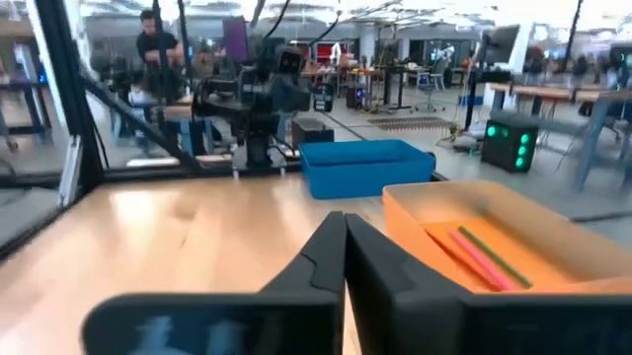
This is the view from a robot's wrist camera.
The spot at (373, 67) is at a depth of 514.5cm.
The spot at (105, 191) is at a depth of 66.4cm.
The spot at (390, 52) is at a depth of 503.3cm.
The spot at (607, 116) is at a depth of 282.7cm.
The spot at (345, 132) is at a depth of 454.1cm.
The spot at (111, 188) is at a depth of 67.5cm.
